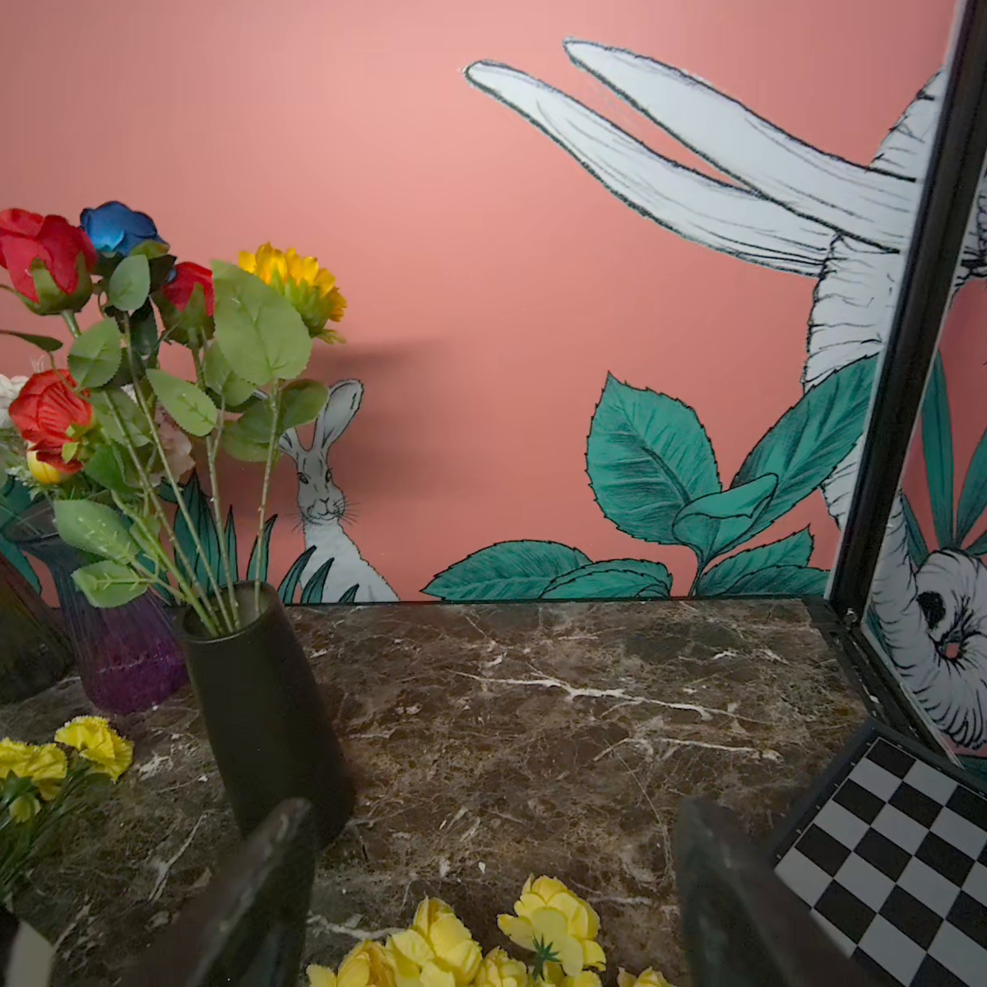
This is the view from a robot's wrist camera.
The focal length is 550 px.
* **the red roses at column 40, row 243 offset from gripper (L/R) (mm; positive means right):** -296
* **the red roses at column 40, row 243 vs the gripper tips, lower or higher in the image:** higher
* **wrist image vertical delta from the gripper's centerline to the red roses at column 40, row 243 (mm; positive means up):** 71
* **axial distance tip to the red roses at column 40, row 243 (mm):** 329
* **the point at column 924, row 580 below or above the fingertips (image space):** above
